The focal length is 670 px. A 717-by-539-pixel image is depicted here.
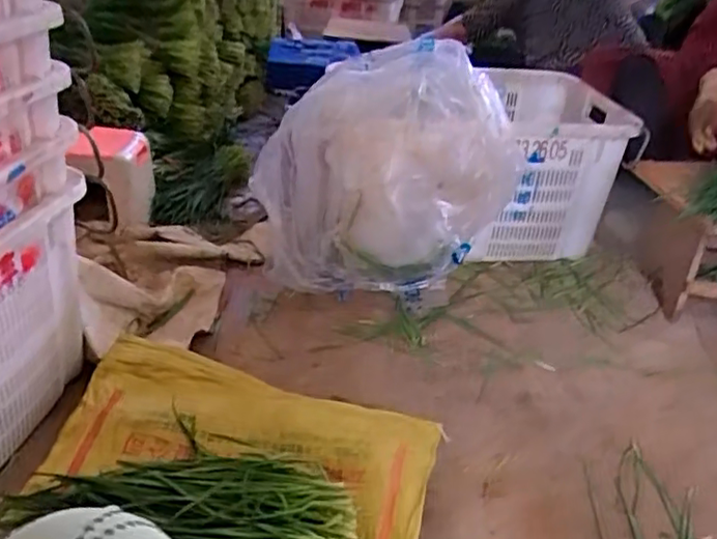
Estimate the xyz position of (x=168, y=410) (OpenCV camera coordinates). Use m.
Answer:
(-0.295, 0.219, 1.032)

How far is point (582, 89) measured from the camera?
2.122 meters

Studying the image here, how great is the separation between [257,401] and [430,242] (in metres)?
0.609

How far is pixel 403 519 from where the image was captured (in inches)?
33.84

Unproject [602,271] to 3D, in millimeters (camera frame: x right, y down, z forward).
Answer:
(654, 4, 1782)

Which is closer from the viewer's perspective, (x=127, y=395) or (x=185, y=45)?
(x=127, y=395)

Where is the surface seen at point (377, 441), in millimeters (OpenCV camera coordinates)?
(29, 259, 1003)

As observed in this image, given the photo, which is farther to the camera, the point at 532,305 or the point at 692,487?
the point at 532,305

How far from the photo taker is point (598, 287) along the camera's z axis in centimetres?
169.0

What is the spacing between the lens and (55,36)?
835 millimetres

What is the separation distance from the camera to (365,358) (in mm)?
1284

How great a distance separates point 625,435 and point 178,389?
76.8 centimetres

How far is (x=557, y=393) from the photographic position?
124.5 centimetres

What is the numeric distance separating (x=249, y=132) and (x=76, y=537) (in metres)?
2.312

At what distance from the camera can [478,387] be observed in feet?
4.068

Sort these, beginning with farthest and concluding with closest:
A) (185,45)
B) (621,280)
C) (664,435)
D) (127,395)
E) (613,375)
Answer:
1. (185,45)
2. (621,280)
3. (613,375)
4. (664,435)
5. (127,395)

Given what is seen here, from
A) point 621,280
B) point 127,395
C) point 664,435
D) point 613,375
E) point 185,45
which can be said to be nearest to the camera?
point 127,395

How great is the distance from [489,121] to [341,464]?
38.83 inches

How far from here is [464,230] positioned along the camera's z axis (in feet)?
4.830

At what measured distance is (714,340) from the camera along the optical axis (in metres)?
1.532

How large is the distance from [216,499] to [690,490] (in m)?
0.753

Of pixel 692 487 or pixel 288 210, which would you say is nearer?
pixel 692 487

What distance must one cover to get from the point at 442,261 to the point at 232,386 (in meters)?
0.601
